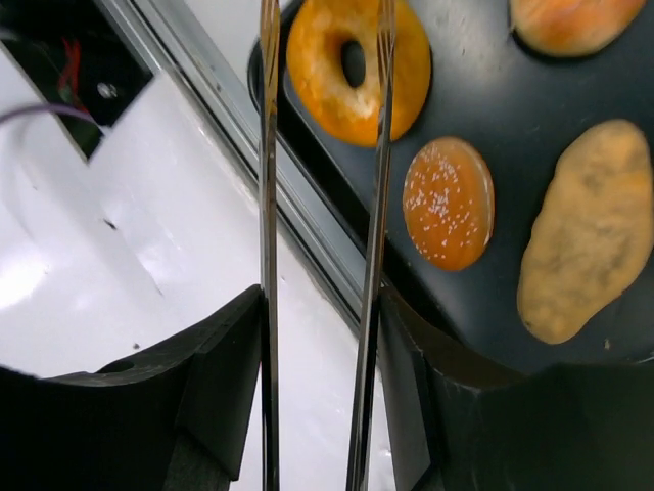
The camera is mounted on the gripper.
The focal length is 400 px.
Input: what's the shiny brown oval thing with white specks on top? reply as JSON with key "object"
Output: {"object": "sesame bun"}
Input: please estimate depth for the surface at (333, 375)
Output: 341 mm.
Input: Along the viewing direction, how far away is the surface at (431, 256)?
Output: 253 mm.
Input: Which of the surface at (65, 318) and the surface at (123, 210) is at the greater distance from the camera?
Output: The surface at (65, 318).
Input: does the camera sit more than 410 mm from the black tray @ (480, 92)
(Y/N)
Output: N.
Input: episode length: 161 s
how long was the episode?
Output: 161 s
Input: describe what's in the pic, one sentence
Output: A gripper with two thin metal fingers is over a dark tray holding several bread-like items, next to a glossy white surface.
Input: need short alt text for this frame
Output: Robot-style gripper above bread items on a dark tray.
